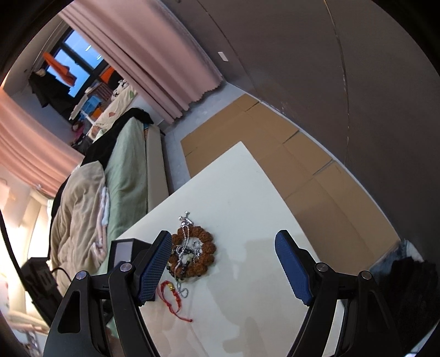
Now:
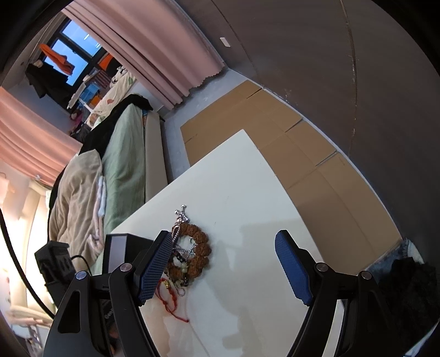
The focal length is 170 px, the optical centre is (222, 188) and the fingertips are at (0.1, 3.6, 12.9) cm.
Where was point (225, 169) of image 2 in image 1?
[226, 177]
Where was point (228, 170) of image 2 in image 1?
[230, 177]
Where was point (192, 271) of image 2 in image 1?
[198, 268]
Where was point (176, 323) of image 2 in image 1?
[179, 323]
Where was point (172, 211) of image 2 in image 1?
[176, 217]
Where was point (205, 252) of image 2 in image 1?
[210, 249]
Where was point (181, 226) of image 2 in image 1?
[186, 229]
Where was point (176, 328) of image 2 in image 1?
[179, 328]
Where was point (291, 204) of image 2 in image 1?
[289, 213]
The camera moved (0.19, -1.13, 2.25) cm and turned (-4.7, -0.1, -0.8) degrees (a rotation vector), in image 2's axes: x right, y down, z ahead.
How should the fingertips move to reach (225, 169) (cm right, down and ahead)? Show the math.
Same point in image 1: (226, 177)
Lens distortion: small
Corrected for the turn = (226, 177) rotated by (4.7, 0.1, 0.8) degrees = (227, 163)
Shift in y = 163 − 169 = -6 px, too small to triangulate
Depth by eye ≈ 26.4 cm
Right of the camera = (x − centre x) × depth ÷ focal length = (225 − 222) × 26.4 ÷ 170 = 0.5 cm
Down from the camera = (y − centre y) × depth ÷ focal length = (169 − 188) × 26.4 ÷ 170 = -3.0 cm
Offset = (right, down, depth) − fingertips = (0.5, -3.0, 26.4) − (0.1, 3.6, 12.9) = (0.4, -6.6, 13.5) cm
Would closing now pinch that exact spot? no
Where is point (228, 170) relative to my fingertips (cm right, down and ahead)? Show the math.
Same point in image 1: (230, 177)
Lens distortion: small
Corrected for the turn = (230, 177) rotated by (4.7, 0.1, 0.8) degrees = (231, 163)
Shift in y = 163 − 170 = -7 px, too small to triangulate
Depth by eye ≈ 25.9 cm
Right of the camera ≈ 1.0 cm
Down from the camera ≈ -2.9 cm
Offset = (right, down, depth) − fingertips = (1.0, -2.9, 25.9) − (0.1, 3.6, 12.9) = (0.9, -6.5, 13.0) cm
Would closing now pinch that exact spot? no
